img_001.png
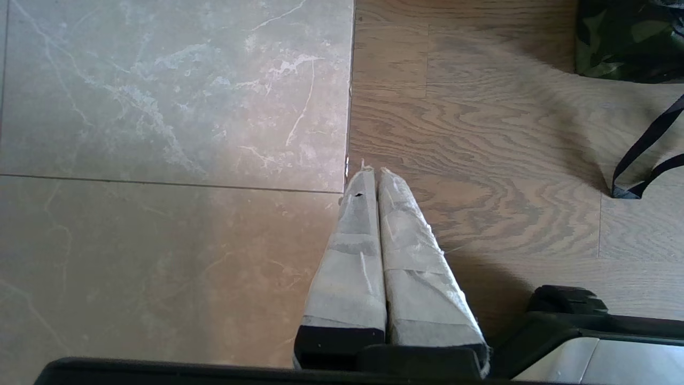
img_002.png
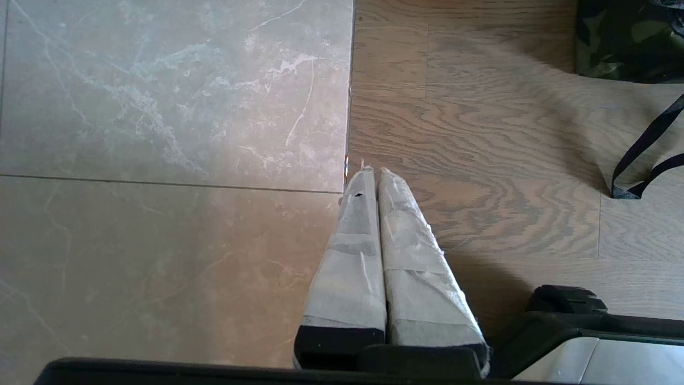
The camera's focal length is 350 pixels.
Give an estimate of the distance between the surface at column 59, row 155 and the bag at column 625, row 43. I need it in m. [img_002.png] Close to 0.914 m.
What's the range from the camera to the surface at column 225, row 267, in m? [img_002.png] The camera is 0.587 m from the surface at column 225, row 267.
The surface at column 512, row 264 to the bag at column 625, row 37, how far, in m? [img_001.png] The distance is about 0.372 m.
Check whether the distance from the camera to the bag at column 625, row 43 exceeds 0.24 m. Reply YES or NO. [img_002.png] YES
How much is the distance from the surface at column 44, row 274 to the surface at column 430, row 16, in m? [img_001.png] Just about 0.816 m.
